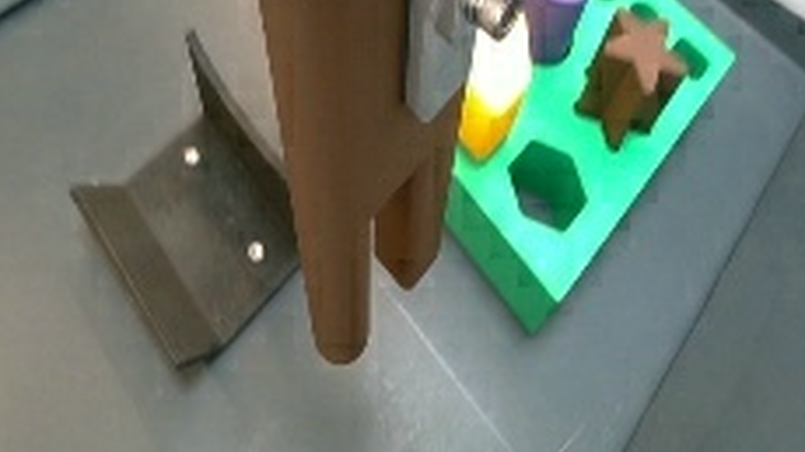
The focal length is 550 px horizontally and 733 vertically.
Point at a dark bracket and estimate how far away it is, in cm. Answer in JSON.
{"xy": [201, 240], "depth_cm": 37.5}
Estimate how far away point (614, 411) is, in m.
0.353
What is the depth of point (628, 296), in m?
0.386
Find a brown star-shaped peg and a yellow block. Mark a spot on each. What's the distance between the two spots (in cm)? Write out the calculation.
Brown star-shaped peg: pixel (631, 78), depth ~ 34.5 cm
Yellow block: pixel (502, 71), depth ~ 33.1 cm
Gap across the image ~ 8.6 cm
Depth gap = 34.5 - 33.1 = 1.4 cm
Total distance = sqrt(gap across the image**2 + depth gap**2) = sqrt(8.6**2 + 1.4**2) = 8.7 cm
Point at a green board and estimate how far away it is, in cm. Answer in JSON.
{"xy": [491, 208], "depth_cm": 35.0}
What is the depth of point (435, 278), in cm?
38.2
